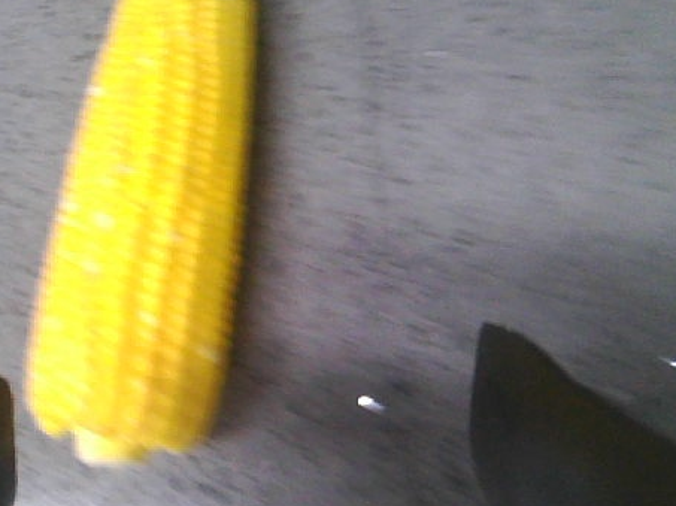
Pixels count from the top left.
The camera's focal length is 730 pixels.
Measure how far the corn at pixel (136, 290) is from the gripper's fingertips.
7.6 cm
